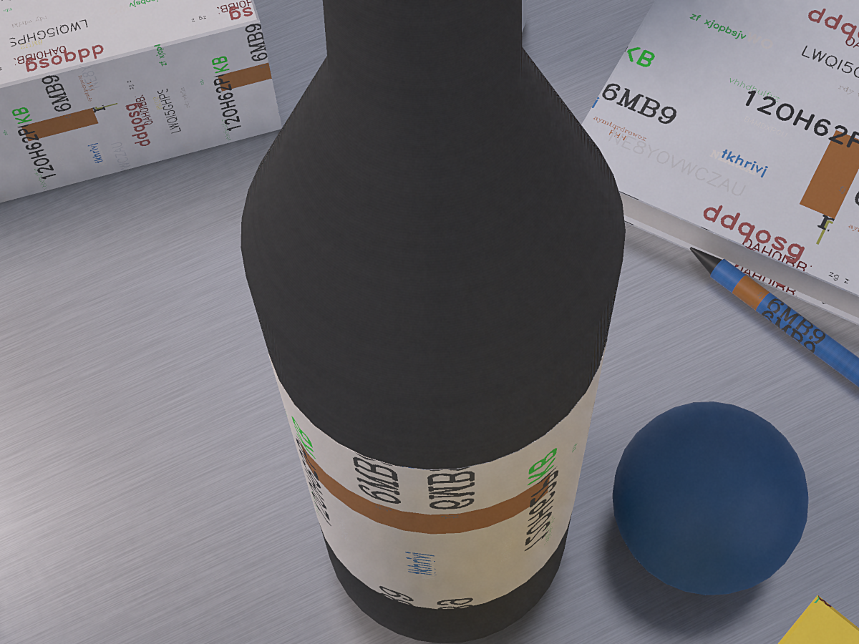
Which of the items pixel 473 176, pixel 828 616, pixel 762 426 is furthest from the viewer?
pixel 762 426

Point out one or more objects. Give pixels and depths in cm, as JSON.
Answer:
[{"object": "ball", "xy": [710, 498], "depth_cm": 38.9}]

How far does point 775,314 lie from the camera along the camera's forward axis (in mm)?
467

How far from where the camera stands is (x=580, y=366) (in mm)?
281

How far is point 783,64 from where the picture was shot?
49.9 centimetres

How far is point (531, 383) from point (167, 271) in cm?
24.9

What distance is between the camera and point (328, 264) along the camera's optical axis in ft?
0.815

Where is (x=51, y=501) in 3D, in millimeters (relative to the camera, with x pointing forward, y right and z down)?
(451, -121, 58)

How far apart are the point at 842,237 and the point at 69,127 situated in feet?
0.858

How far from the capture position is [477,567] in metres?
0.360

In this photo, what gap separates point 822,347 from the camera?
46.1 centimetres

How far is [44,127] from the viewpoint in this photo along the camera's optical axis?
1.549 ft

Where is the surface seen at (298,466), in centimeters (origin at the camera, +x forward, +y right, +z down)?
(45.5, -4.2, 4.7)

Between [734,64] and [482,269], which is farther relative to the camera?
[734,64]

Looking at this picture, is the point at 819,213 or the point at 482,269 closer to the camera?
the point at 482,269

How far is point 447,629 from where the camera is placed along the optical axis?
41.3 centimetres

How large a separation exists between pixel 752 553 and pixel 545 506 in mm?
80

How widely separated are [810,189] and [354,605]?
8.08 inches
